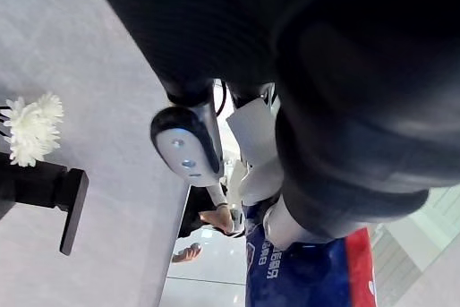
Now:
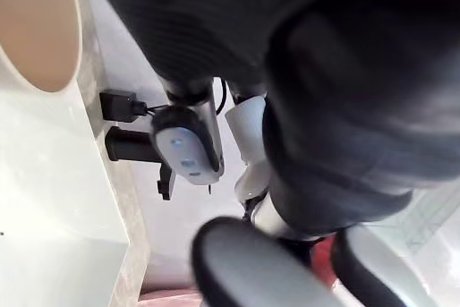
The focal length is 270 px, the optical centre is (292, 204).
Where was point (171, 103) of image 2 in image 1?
on the gripper
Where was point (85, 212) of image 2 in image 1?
out of view
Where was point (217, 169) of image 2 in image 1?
on the gripper
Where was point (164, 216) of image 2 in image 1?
[3, 283]
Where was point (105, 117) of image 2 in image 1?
out of view
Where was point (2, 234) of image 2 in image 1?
out of view
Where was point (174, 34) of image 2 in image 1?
on the gripper
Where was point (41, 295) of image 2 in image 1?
out of view
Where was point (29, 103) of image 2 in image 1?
out of view
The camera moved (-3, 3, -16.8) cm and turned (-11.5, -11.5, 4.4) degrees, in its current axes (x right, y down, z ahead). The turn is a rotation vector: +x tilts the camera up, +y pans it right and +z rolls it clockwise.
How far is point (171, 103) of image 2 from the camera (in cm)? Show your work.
Same point in image 1: it moves with the camera, so can't triangulate
Estimated depth ≈ 9.7 cm
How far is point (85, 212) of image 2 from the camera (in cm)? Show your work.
Same point in image 1: out of view, so can't triangulate
Estimated depth ≈ 49.7 cm
